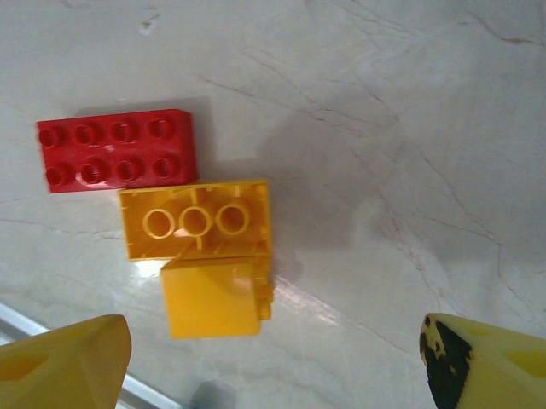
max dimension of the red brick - 67 mm
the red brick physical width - 31 mm
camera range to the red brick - 142 mm
